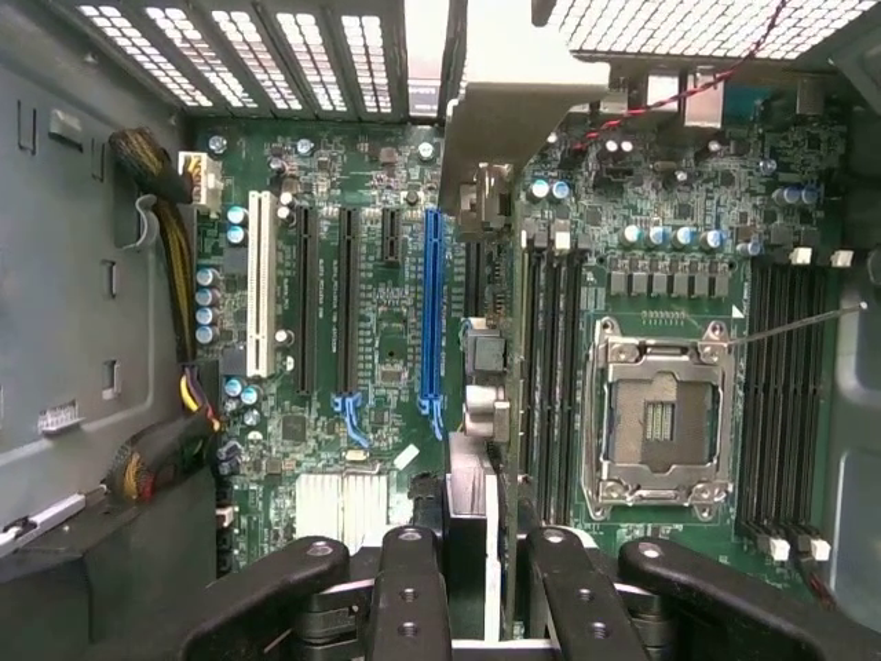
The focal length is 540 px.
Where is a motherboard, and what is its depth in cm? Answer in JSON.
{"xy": [365, 331], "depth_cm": 26.6}
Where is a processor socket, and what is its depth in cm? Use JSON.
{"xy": [658, 395], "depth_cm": 27.0}
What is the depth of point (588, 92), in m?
0.086
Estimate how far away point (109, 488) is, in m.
0.199
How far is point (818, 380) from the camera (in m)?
0.273
